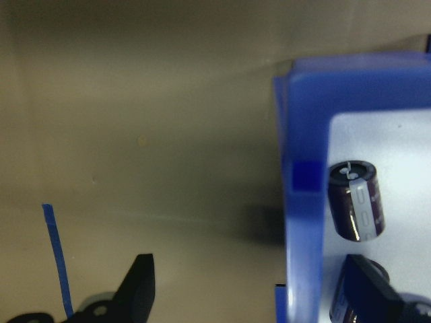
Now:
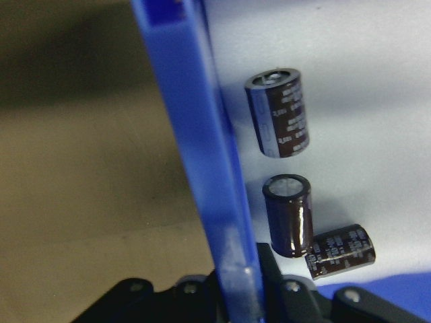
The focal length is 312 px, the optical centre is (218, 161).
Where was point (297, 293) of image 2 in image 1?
on the gripper
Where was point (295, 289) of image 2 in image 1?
on the gripper
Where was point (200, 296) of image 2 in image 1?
on the gripper
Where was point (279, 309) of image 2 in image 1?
on the gripper
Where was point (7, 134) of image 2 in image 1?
out of view
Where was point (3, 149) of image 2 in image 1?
out of view
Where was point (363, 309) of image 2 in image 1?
on the gripper
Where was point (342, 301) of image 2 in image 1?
on the gripper
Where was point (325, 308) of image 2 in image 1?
on the gripper
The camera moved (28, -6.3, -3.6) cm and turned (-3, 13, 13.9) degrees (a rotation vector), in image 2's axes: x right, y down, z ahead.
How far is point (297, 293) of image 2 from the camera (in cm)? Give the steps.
In image 1: it moves with the camera, so can't triangulate
Estimated depth ≈ 11.0 cm
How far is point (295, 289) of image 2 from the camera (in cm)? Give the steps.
In image 1: it moves with the camera, so can't triangulate
Estimated depth ≈ 11.1 cm
